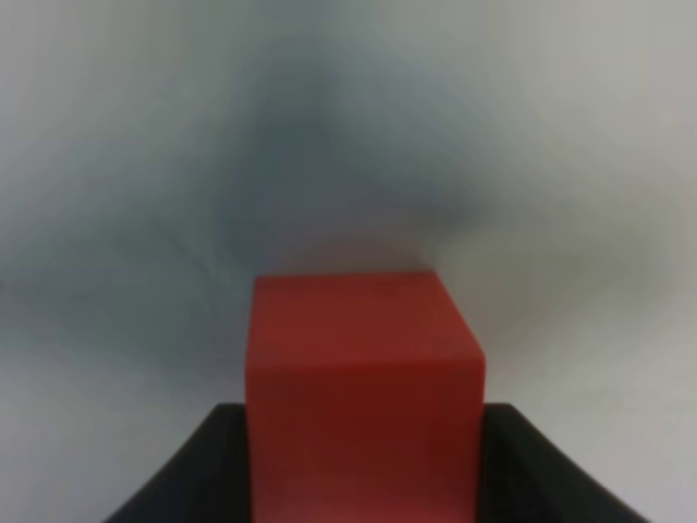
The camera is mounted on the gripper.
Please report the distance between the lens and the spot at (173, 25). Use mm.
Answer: Roughly 122 millimetres
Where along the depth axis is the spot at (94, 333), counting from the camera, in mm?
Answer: Roughly 141 millimetres
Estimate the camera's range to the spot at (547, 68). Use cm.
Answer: Roughly 13.2 centimetres
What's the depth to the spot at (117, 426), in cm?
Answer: Roughly 14.8 centimetres
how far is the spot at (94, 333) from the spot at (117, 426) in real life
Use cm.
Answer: Roughly 2.3 centimetres
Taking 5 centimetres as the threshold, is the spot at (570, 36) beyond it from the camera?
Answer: Yes
